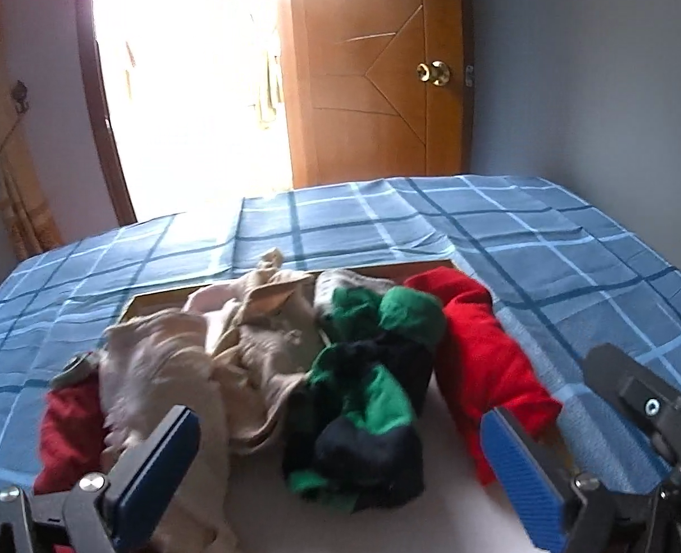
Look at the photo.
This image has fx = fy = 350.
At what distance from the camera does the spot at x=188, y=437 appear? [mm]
It's roughly 93 millimetres from the lens.
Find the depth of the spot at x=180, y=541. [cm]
Roughly 11.1 centimetres.
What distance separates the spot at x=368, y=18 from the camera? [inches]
Looks like 31.5 inches.
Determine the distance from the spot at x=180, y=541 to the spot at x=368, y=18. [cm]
113.3 centimetres or so.
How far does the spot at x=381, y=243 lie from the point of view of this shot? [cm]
I'd say 40.4 centimetres.
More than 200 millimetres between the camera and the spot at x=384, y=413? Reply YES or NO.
NO
